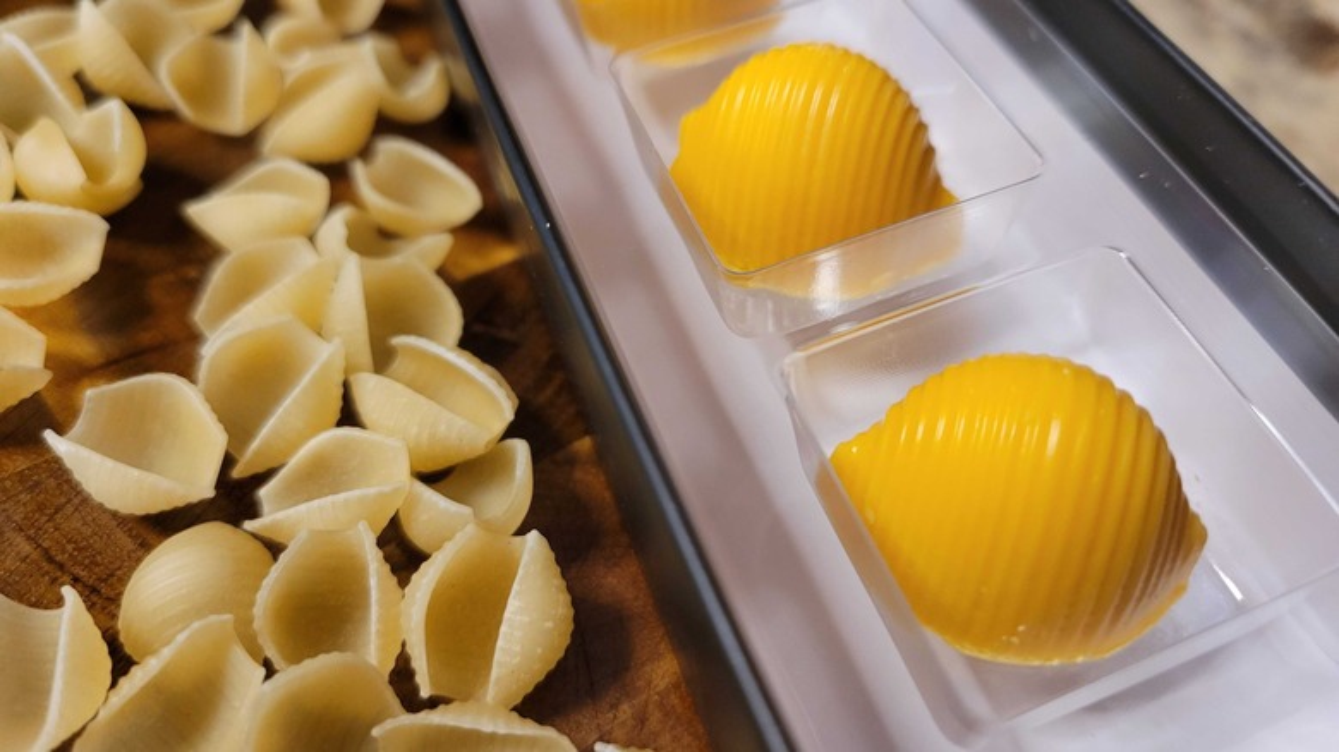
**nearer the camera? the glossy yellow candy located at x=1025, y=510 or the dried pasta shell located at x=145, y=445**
glossy yellow candy

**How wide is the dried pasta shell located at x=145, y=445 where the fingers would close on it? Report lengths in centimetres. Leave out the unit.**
1.4

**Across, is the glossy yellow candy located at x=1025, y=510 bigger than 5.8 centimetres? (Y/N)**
N

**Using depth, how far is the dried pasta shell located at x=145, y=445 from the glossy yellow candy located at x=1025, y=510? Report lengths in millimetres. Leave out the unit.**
90

